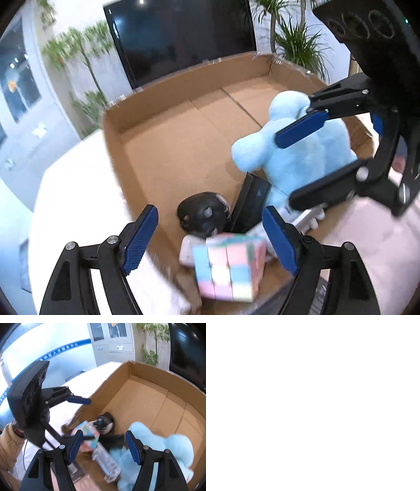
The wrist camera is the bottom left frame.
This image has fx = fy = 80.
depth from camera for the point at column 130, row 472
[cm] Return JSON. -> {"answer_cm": 11.3}
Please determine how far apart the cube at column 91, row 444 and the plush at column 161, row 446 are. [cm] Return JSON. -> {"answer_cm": 15.7}
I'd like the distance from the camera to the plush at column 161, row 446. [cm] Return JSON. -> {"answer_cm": 10.3}
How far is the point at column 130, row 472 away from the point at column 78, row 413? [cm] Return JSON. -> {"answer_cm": 21.4}
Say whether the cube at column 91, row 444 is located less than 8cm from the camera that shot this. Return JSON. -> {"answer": false}
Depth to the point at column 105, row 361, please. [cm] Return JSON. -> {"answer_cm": 112.4}
